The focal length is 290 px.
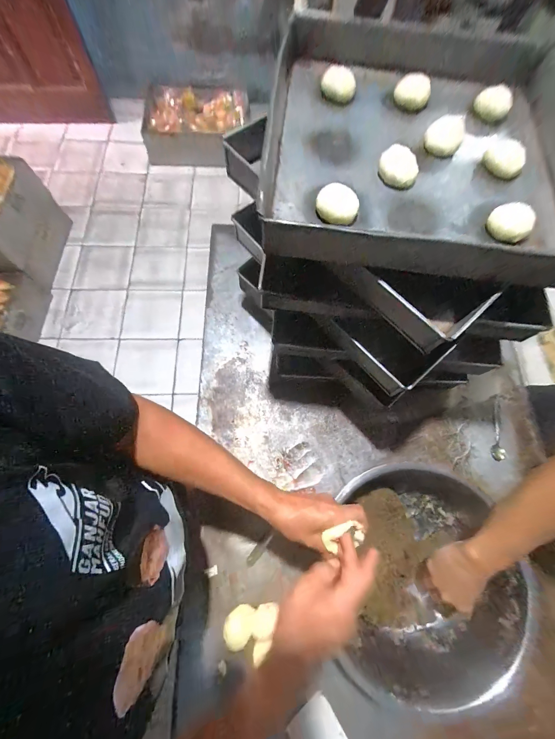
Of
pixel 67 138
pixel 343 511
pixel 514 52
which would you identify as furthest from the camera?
pixel 67 138

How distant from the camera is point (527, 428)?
27.82 inches

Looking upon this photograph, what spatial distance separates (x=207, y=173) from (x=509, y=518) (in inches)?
91.60

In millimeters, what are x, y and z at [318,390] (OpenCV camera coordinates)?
(94, 49, 673)

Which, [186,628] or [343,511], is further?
[186,628]

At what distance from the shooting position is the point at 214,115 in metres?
2.090

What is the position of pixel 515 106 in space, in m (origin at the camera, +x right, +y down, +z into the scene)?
(0.393, -0.435, 0.482)

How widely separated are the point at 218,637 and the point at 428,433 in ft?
1.974

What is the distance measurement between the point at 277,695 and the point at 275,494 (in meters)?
0.432

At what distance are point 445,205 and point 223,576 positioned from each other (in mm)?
766

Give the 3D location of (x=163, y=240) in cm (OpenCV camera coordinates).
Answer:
(-82.5, -92.9, 210.2)

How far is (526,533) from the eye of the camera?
1.308 feet

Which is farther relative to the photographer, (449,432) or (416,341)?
(449,432)

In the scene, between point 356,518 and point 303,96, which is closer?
point 356,518

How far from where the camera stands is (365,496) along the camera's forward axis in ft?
1.973

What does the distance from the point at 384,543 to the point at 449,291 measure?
0.470 meters

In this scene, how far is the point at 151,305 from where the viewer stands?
1.620 metres

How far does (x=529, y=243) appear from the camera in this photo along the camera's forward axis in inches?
15.78

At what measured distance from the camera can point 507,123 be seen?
494 mm

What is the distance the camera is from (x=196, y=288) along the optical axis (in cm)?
165.6

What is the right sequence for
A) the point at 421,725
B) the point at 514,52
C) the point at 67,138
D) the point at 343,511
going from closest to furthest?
the point at 343,511 < the point at 514,52 < the point at 421,725 < the point at 67,138

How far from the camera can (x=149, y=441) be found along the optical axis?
1.208ft

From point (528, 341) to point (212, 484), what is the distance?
1714 mm
